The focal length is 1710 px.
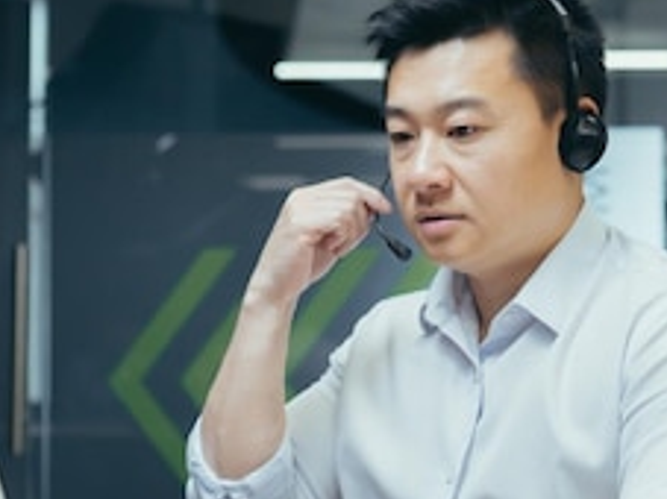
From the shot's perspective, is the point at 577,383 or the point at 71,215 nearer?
the point at 577,383

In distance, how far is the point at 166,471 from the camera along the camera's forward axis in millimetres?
4250

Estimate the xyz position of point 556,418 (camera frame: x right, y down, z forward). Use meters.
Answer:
(0.24, 0.19, 1.90)

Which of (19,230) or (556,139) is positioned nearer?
(556,139)

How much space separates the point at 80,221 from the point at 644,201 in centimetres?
139

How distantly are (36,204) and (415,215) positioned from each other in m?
2.43

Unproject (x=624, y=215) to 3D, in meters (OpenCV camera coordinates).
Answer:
(0.71, -0.08, 4.28)

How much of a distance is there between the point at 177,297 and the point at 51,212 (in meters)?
0.38

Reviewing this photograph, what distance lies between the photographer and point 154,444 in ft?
13.9

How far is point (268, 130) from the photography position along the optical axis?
429cm

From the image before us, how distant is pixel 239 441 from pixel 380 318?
26cm

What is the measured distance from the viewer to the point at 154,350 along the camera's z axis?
13.9 ft

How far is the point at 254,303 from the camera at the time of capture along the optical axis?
209cm

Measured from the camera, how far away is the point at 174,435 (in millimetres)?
4256

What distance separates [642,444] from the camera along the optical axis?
1.76 metres

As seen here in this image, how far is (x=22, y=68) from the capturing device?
425 cm

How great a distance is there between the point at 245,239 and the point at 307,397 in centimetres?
211

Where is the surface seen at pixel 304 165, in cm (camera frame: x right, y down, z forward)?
(-7, -21, 429)

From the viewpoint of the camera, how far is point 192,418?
4245 mm

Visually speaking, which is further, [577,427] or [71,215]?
[71,215]

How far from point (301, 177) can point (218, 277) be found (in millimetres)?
322
